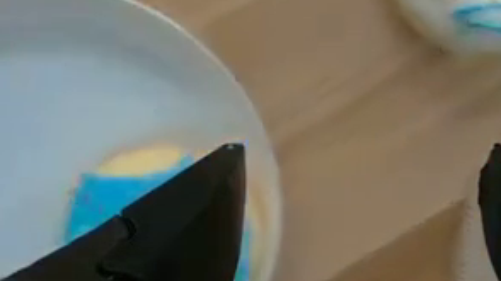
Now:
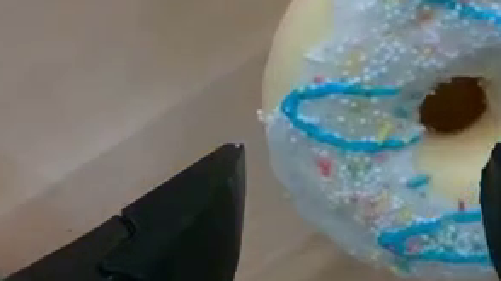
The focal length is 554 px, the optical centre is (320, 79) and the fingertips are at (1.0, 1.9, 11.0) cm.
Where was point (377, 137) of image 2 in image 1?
out of view
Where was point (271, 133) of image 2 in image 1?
out of view
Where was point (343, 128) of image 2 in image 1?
out of view
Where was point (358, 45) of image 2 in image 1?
out of view
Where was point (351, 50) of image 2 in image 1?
out of view
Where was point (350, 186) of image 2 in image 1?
out of view
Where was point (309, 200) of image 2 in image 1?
out of view
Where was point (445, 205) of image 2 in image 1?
[486, 0]
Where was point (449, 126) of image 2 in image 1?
out of view
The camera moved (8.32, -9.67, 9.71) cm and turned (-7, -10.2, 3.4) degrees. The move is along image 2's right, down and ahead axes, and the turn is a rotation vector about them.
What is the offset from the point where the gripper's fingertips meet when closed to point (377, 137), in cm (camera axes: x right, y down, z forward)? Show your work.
Same point in image 1: out of view, so can't triangulate
Depth ~ 10.3 cm
Right of the camera = (x - centre x) * depth / focal length = (377 - 320) * 10.3 / 554 = 1.1 cm
Down from the camera = (y - centre y) * depth / focal length = (137 - 79) * 10.3 / 554 = 1.1 cm
Offset = (right, down, depth) - fingertips = (1.1, 1.1, 10.3) - (1.0, 1.9, 11.0) = (0.1, -0.8, -0.7) cm
If I closed now, would that point be between the fingertips? yes
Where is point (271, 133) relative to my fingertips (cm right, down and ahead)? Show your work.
Same point in image 1: out of view, so can't triangulate
Depth ~ 10.5 cm
Right of the camera = (x - centre x) * depth / focal length = (271 - 320) * 10.5 / 554 = -0.9 cm
Down from the camera = (y - centre y) * depth / focal length = (133 - 79) * 10.5 / 554 = 1.0 cm
Offset = (right, down, depth) - fingertips = (-0.9, 1.0, 10.5) - (1.0, 1.9, 11.0) = (-1.9, -0.9, -0.5) cm
If I closed now, would that point be between the fingertips? yes
